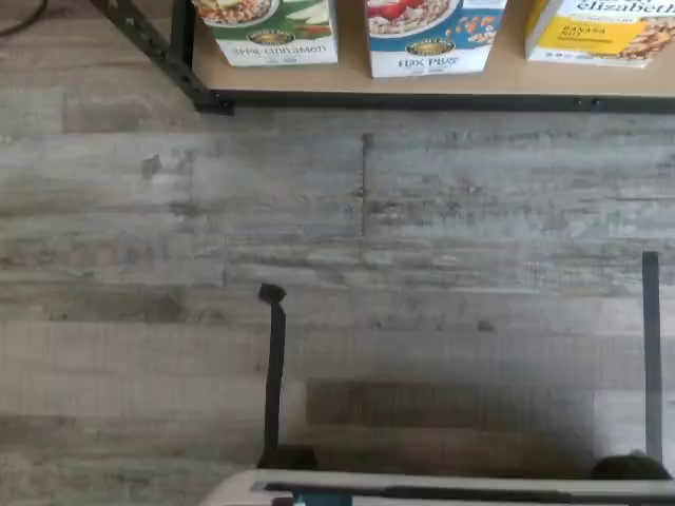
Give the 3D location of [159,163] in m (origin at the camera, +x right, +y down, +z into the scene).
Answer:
(-0.245, -0.132, 0.837)

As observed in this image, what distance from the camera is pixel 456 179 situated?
80.0 cm

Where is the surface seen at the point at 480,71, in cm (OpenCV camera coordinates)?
(15.0, -21.7, 71.6)

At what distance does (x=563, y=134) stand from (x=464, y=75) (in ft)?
0.519

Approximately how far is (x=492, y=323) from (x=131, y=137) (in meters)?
0.525

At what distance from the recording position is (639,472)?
0.644 meters

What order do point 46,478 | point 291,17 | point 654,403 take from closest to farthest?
point 291,17
point 654,403
point 46,478

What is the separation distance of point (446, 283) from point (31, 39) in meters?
0.643

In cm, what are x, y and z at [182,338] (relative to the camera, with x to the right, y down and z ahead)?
(-21.2, 9.6, 82.5)

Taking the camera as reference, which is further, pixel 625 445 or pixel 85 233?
pixel 85 233

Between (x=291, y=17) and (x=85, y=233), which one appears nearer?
(x=291, y=17)

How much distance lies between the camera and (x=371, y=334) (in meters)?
0.802

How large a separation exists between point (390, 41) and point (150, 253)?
415 mm

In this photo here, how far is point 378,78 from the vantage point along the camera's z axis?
734 mm

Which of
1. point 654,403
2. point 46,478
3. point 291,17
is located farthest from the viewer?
point 46,478

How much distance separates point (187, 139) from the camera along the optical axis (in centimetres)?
83.5

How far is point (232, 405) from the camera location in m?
0.816

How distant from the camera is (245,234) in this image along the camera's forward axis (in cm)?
82.2

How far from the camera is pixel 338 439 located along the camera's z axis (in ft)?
2.631

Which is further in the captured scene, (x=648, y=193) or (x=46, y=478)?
(x=46, y=478)

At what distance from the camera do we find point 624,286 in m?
0.778

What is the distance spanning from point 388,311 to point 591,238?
0.263m

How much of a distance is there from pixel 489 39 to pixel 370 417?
461mm
